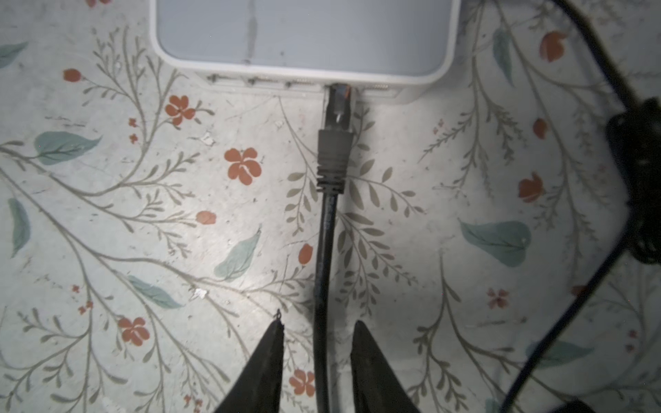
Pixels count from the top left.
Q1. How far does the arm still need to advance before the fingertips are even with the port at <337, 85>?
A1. Still 0.031 m.

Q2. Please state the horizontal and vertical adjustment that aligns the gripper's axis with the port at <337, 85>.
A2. Move 0.008 m to the right and 0.085 m up.

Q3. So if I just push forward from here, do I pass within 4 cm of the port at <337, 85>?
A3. Nope

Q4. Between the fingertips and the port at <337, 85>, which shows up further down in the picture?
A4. In the picture, the fingertips appear further down.

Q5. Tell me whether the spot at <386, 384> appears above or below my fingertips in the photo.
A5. The spot at <386, 384> appears below the fingertips in the photo.

